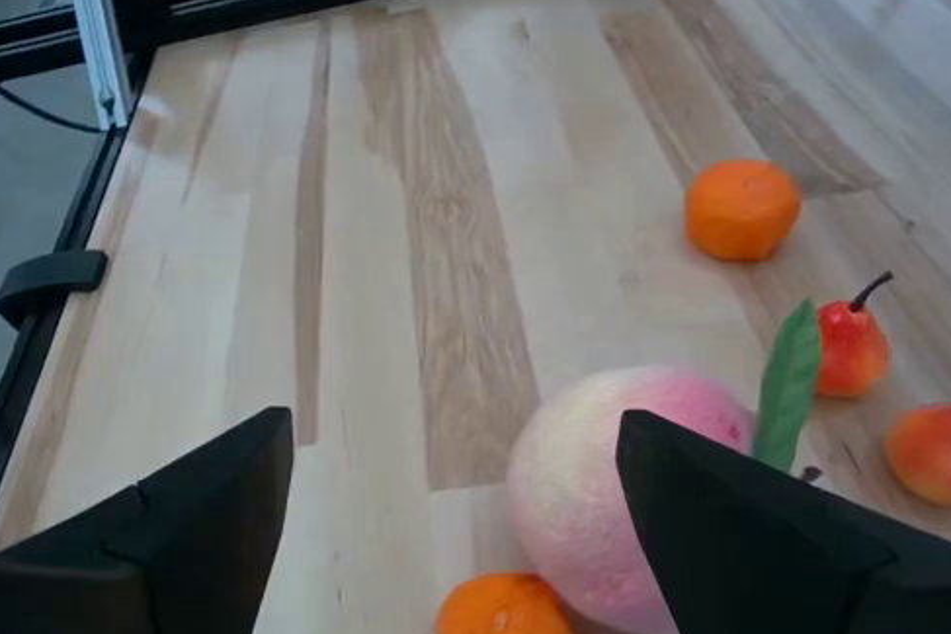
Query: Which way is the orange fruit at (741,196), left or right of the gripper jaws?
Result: right
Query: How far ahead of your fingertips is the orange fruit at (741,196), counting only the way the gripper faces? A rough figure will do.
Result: 6in
